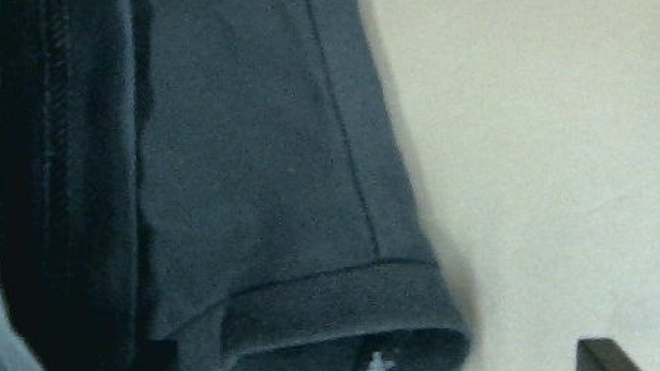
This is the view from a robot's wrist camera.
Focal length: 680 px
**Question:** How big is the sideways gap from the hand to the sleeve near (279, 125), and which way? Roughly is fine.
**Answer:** It comes to 1 inch to the left.

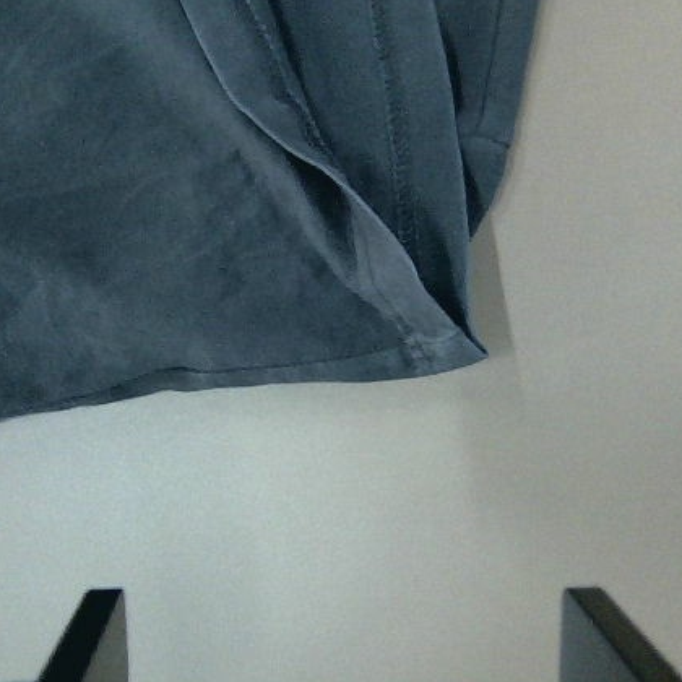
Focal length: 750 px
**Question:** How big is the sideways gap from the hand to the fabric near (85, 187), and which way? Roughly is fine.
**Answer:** It comes to 3 inches to the left.

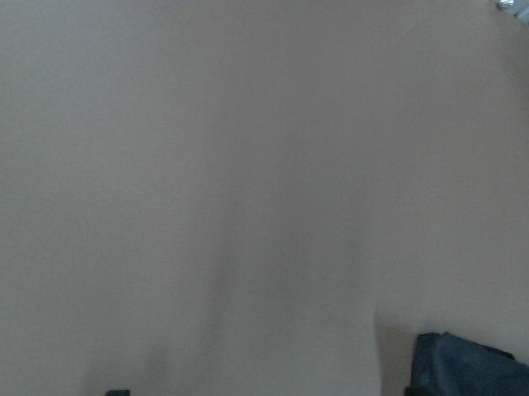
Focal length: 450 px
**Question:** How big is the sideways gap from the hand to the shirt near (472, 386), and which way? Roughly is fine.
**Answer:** It comes to 4 inches to the right.

